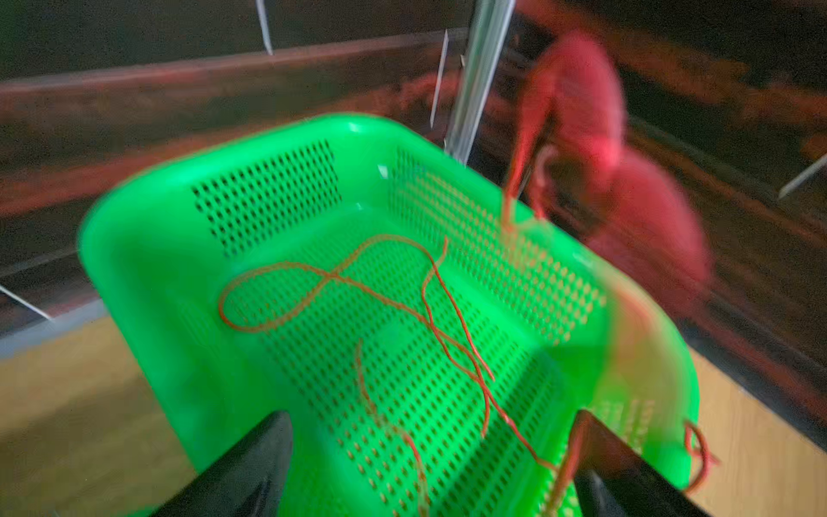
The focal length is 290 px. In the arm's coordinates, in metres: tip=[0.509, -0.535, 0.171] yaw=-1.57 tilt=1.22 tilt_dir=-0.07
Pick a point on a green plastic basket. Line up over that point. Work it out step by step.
Green plastic basket: pixel (288, 194)
Spot straight below the gripper: (387, 495)
Offset right in the image: about -0.121 m
Offset up in the image: about 0.221 m
Image right, in the arm's axes = (cos(yaw), sin(yaw)) = (cos(-1.57), sin(-1.57)) = (0.001, -1.000)
Image up, in the arm's axes = (-sin(yaw), cos(yaw)) = (1.000, 0.001)
Move = offset right * image right + offset up * image up = -0.121 * (0.001, -1.000) + 0.221 * (1.000, 0.001) = (0.221, 0.121) m
Goal = tip + move = (0.509, -0.535) + (0.221, 0.121) = (0.730, -0.414) m
Distance to move = sqrt(0.221^2 + 0.121^2) = 0.252 m
Lined up before moving (within 0.02 m)? 0.252 >= 0.02, so no
